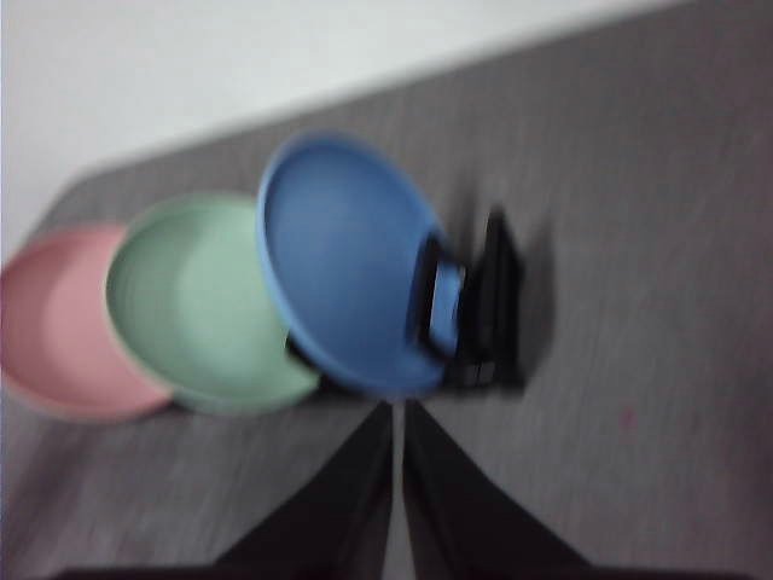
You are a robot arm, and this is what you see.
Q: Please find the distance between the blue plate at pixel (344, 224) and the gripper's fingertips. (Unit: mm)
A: 300
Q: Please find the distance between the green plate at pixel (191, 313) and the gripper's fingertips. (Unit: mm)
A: 374
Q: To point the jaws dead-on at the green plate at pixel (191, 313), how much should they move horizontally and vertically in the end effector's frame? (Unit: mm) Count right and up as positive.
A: (-171, -112)
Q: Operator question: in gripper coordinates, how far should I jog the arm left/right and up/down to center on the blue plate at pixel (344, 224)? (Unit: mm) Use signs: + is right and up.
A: (-39, -31)
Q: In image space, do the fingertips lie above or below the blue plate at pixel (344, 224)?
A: below
